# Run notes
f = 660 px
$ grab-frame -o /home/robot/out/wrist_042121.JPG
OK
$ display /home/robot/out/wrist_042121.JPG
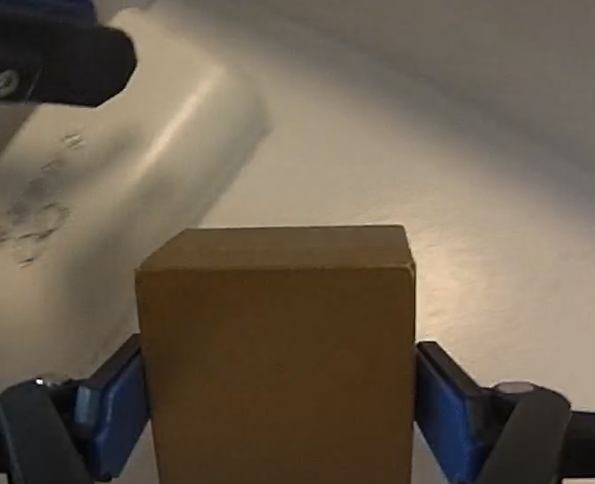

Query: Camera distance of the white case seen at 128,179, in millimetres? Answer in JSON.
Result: {"result_mm": 204}
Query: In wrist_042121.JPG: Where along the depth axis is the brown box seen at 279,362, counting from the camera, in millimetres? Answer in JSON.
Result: {"result_mm": 122}
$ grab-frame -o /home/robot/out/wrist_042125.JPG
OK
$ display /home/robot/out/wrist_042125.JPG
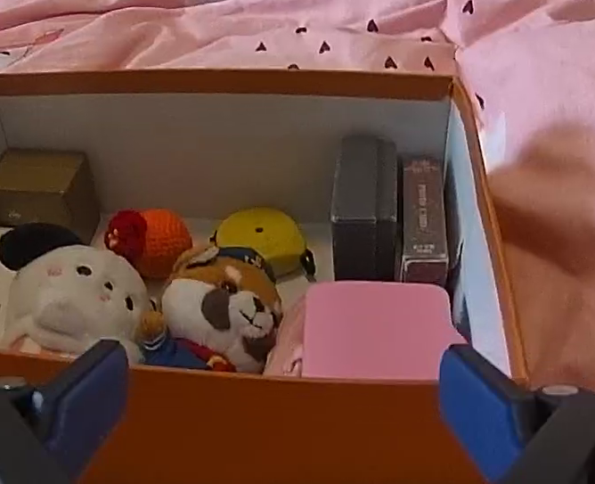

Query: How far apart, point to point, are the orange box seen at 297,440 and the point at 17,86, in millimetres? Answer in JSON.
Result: {"result_mm": 295}
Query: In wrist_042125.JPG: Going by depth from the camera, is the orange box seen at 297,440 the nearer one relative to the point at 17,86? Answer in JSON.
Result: {"result": true}
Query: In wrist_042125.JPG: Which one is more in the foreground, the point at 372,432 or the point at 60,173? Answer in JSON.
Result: {"result": "point at 372,432"}
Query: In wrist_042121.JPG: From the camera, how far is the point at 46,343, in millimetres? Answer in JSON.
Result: {"result_mm": 196}
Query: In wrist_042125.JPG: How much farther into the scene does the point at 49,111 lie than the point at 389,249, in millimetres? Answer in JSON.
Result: {"result_mm": 56}
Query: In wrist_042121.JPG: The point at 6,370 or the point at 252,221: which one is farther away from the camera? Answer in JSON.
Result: {"result": "point at 252,221"}
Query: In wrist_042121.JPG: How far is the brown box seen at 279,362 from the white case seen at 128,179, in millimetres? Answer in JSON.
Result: {"result_mm": 105}
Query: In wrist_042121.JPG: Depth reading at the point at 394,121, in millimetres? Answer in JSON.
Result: {"result_mm": 226}
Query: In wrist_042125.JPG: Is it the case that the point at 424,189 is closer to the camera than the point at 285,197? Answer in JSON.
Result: {"result": true}
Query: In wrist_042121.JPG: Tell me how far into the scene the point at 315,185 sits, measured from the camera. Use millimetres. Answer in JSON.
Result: {"result_mm": 225}
